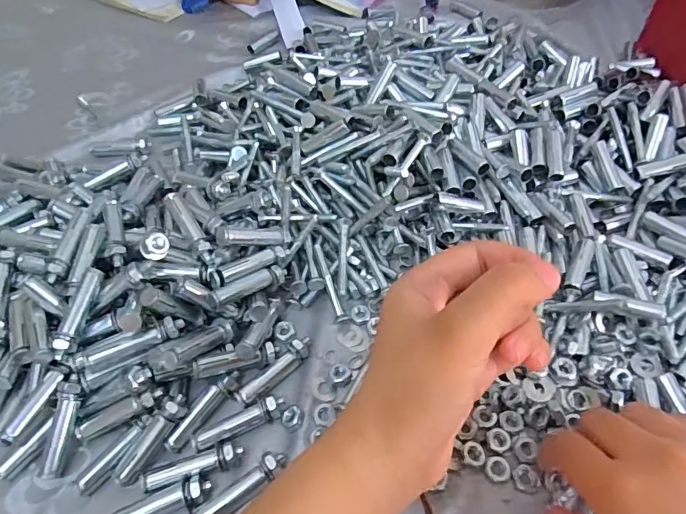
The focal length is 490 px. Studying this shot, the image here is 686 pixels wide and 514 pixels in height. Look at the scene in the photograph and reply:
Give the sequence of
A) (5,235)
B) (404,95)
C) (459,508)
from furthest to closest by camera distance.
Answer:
1. (404,95)
2. (5,235)
3. (459,508)

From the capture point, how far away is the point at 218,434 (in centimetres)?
28.0

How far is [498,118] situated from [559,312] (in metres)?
0.165

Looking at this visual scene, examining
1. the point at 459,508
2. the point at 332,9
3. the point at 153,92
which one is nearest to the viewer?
the point at 459,508

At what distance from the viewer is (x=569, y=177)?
37.6 centimetres

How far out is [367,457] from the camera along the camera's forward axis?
190mm

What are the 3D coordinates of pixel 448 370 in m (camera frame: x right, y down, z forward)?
(0.039, 0.042, 0.183)

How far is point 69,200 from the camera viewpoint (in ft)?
1.182

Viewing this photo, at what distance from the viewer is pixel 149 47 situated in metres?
0.537

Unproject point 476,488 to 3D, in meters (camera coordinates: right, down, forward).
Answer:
(0.072, 0.124, 0.264)

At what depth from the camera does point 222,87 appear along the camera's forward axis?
46.1cm

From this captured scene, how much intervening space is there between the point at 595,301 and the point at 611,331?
23 millimetres

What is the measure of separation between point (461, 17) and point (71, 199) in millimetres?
443

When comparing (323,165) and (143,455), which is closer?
(143,455)

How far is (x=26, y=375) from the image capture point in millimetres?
295

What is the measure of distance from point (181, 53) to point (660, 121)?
45.8cm

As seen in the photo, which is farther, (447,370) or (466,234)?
(466,234)

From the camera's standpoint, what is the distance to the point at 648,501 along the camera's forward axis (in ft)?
0.611

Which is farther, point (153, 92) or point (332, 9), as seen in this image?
point (332, 9)

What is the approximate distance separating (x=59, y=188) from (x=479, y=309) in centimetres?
33.2

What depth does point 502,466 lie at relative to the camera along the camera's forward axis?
26.6 cm

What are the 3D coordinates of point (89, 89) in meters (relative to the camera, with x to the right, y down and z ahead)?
(-0.257, -0.170, 0.495)

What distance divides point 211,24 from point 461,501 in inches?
20.99
